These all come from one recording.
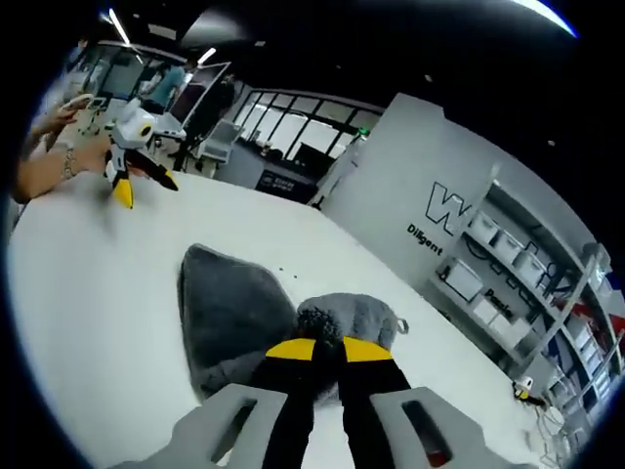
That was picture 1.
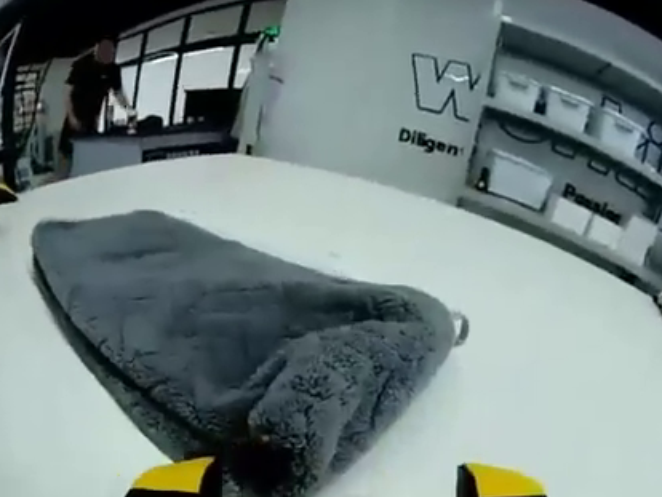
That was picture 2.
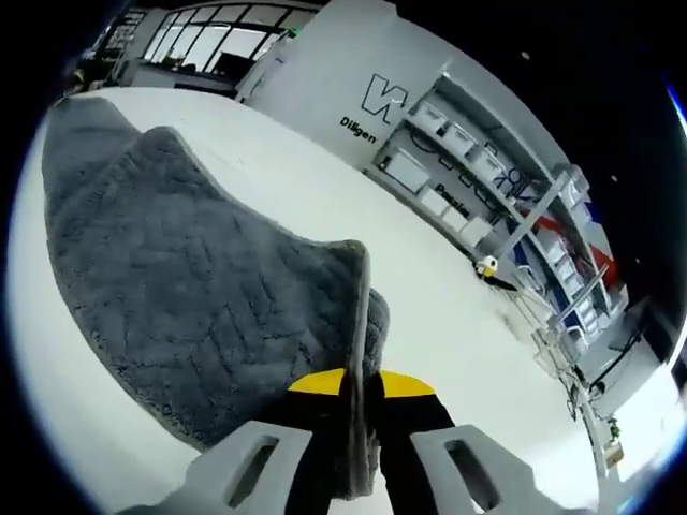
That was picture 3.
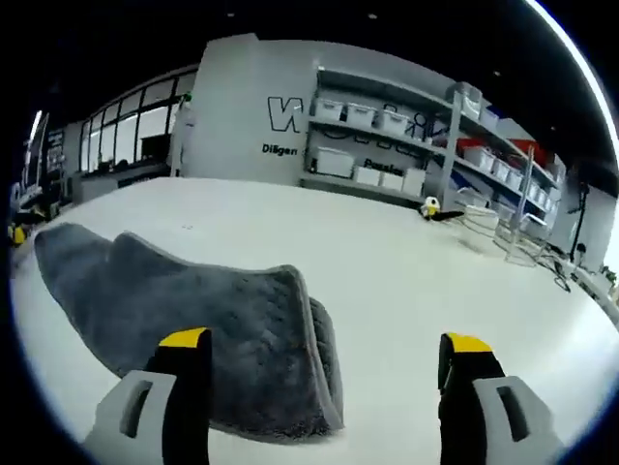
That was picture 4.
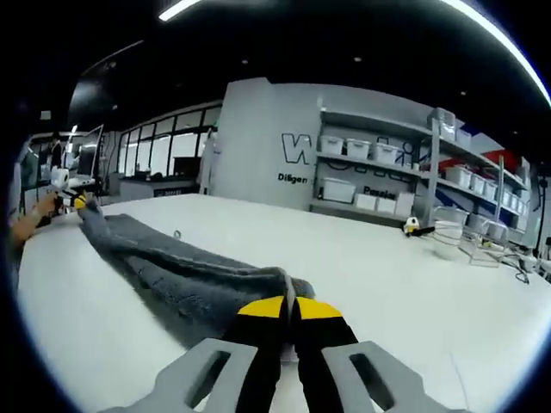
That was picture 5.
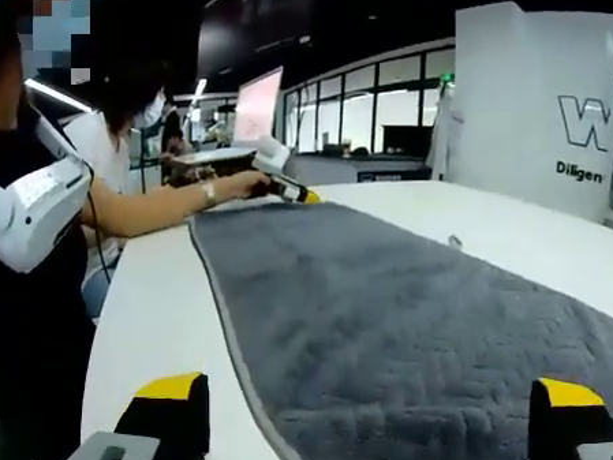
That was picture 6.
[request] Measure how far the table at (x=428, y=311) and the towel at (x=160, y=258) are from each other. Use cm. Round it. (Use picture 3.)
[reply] They're about 29 cm apart.
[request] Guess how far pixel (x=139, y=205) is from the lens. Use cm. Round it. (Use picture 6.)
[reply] That's 51 cm.
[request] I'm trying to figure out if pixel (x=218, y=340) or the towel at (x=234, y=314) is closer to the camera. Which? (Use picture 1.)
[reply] Going with pixel (x=218, y=340).
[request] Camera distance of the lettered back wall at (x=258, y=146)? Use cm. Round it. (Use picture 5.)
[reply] 273 cm from the camera.
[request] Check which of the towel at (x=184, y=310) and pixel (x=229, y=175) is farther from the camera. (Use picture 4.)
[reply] I think pixel (x=229, y=175).
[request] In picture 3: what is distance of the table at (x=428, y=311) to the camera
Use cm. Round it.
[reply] The table at (x=428, y=311) sits about 29 cm away.
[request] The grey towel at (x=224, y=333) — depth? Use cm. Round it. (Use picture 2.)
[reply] That's 16 cm.
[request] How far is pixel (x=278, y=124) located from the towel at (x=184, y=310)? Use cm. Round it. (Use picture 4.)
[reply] It comes to 262 cm.
